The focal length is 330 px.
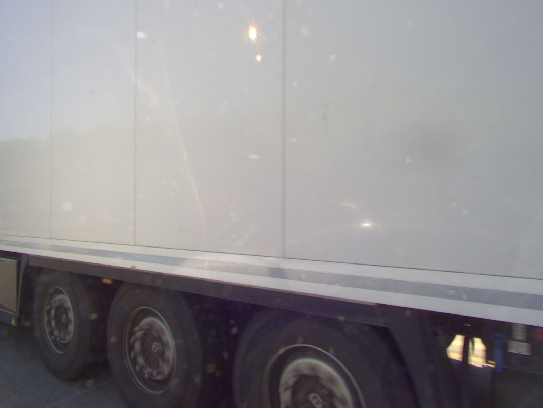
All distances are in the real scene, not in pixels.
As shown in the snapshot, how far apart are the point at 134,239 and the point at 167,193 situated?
1.36 feet

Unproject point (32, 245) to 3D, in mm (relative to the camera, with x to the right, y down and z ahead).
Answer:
(-2220, 370, 3186)

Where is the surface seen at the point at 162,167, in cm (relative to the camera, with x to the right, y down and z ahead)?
(-69, -22, 216)

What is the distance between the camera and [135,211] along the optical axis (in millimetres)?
2320

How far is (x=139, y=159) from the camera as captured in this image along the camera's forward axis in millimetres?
2316

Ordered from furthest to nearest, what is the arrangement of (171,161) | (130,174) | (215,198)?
(130,174), (171,161), (215,198)

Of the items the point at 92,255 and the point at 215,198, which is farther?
the point at 92,255

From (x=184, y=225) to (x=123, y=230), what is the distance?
0.58 meters

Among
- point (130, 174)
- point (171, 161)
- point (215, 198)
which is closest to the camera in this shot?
point (215, 198)

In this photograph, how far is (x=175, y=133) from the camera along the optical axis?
2105mm

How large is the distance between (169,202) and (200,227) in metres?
0.31

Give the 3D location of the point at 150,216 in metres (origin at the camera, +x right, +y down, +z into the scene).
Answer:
(-0.80, 0.08, 2.22)

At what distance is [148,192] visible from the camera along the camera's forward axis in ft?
7.39

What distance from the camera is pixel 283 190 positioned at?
4.93ft

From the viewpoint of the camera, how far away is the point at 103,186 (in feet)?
8.31

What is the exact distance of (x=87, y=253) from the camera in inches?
99.2

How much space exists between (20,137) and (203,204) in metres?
2.49

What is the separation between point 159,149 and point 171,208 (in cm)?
39

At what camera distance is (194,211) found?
2035mm

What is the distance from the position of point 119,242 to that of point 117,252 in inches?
3.6

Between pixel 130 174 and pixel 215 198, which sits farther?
pixel 130 174

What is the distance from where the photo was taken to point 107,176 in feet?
8.20
